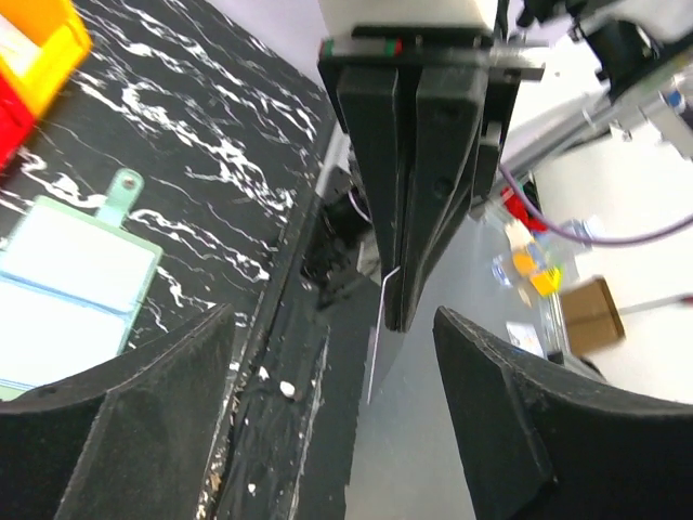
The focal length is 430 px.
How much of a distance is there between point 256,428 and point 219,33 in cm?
52.1

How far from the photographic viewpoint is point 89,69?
431 millimetres

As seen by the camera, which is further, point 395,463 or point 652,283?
point 652,283

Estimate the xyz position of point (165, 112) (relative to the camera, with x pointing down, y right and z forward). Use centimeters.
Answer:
(-16.7, -19.2, 46.6)

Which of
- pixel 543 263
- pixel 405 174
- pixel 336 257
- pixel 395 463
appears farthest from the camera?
pixel 543 263

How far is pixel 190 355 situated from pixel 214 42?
0.582m

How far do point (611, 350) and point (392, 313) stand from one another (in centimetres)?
250.0

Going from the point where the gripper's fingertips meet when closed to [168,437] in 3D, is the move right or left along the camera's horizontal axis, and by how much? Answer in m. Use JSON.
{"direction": "left", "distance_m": 0.035}

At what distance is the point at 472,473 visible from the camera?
0.107 m

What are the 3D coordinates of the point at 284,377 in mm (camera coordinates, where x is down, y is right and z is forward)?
(111, -53, 413)

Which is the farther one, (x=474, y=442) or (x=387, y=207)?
(x=387, y=207)

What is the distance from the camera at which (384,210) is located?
0.183 m

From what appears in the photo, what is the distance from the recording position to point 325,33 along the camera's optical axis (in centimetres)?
63.6

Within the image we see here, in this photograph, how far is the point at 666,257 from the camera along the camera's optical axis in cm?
220.5

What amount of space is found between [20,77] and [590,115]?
0.692 meters

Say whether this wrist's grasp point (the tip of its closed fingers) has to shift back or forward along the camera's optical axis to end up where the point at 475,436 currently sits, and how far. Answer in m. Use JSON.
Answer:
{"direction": "back", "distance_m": 0.045}

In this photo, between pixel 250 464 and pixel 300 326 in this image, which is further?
pixel 300 326

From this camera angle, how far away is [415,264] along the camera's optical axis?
0.190 metres

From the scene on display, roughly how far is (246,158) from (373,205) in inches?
14.28

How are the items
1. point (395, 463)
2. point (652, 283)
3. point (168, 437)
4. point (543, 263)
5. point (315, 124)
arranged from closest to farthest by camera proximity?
1. point (168, 437)
2. point (395, 463)
3. point (315, 124)
4. point (543, 263)
5. point (652, 283)

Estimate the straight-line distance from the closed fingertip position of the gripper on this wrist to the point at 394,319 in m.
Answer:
0.064

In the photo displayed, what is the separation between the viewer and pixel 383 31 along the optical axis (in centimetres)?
14.9

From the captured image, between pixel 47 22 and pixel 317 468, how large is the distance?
1.562 feet

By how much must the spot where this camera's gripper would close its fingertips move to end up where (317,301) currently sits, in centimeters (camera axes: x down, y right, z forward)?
(2.5, -2.2, 33.0)

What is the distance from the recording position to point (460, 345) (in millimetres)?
117

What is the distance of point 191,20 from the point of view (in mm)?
564

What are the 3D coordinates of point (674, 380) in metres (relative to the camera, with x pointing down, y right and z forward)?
(0.549, 1.572, 1.962)
